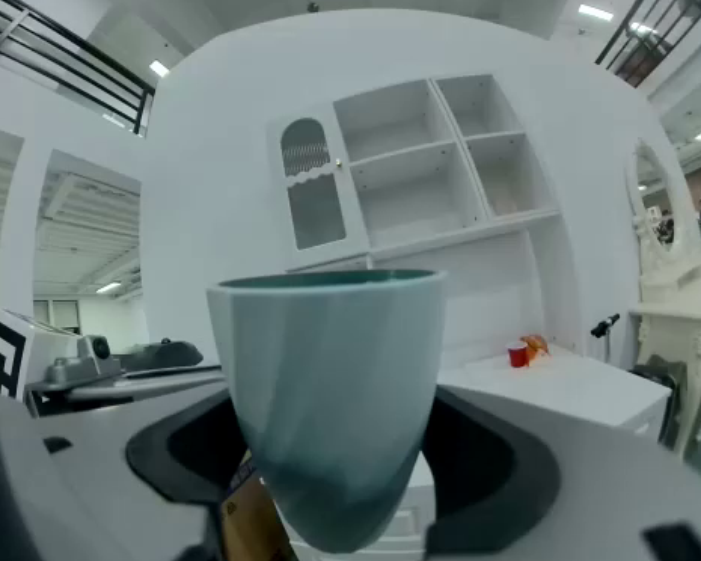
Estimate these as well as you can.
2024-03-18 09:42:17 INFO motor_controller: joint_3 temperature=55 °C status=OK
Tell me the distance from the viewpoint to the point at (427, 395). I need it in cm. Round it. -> 8 centimeters
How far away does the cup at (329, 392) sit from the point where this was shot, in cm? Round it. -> 6 centimeters
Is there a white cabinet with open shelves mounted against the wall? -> Yes, there is a white cabinet with open shelves on the wall.
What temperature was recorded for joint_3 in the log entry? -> The recorded temperature for joint_3 was 55 °C.
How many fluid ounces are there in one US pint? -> 16 fluid ounces.
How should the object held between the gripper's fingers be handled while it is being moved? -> Grip it gently and keep it upright.
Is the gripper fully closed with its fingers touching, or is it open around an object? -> Open around an object.
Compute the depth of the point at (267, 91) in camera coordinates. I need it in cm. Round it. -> 116 centimeters
